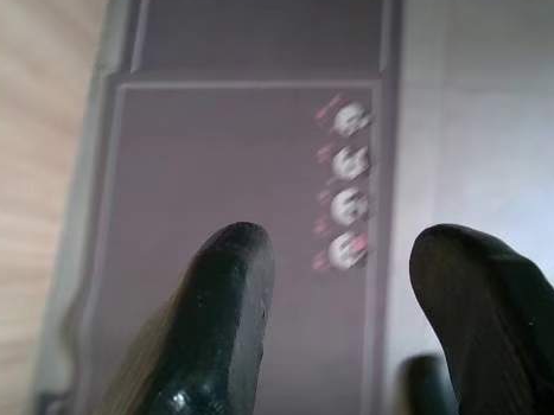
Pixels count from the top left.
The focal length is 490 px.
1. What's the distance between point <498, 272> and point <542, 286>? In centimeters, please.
Close to 0.6 centimeters.
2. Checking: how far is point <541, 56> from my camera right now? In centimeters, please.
It's 70.9 centimeters away.
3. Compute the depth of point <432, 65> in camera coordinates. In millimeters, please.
Somewhere near 713 millimeters.
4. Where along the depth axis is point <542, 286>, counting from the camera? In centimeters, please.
I'd estimate 6.6 centimeters.
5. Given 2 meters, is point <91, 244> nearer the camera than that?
Yep.
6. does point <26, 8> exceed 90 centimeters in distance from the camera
Nope.
